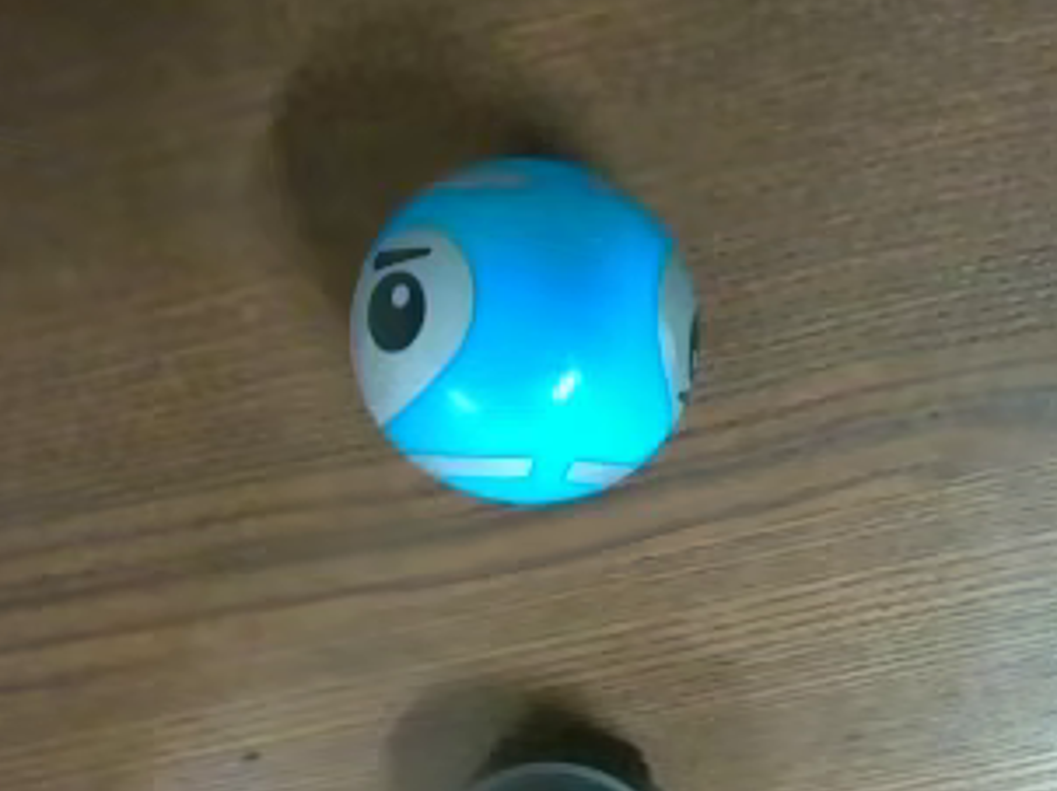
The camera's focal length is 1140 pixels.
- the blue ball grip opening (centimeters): 5.7
